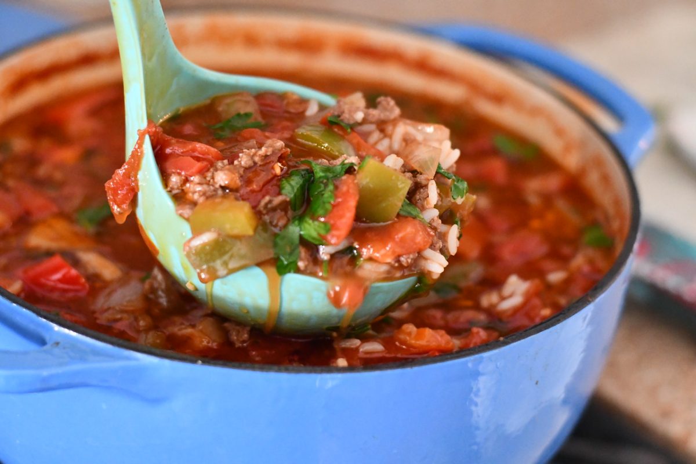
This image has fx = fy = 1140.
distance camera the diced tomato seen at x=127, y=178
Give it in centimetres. 35.4
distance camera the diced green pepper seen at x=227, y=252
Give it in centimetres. 33.3
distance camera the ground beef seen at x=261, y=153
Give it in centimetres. 34.5
